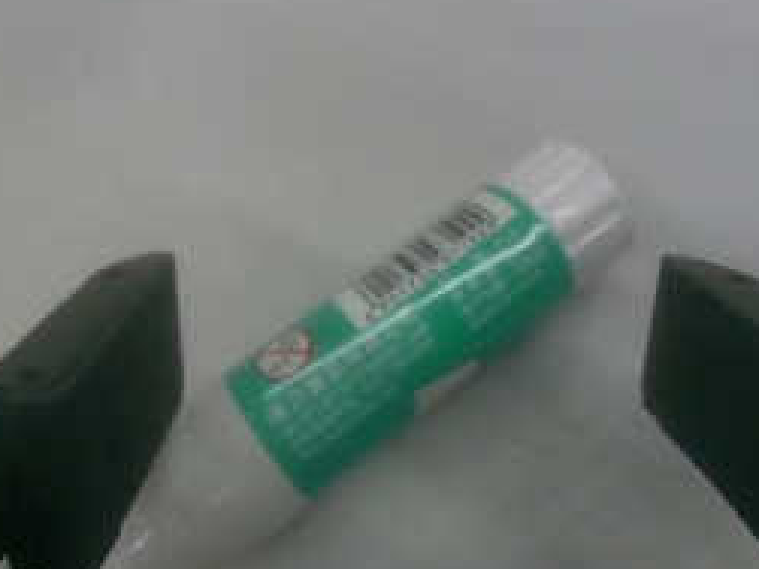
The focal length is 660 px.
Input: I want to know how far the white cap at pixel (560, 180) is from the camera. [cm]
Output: 10.9
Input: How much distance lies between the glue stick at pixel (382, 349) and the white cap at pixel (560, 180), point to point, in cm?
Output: 4.1
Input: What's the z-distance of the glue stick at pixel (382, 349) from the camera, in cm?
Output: 10.1
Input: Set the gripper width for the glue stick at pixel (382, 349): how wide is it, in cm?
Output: 2.4
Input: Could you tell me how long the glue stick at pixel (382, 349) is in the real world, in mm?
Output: 94
